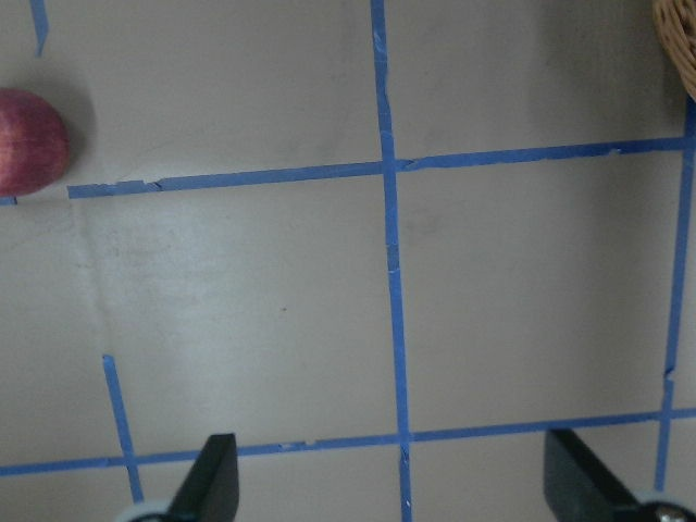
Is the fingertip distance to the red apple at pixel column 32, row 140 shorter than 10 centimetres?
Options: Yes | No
No
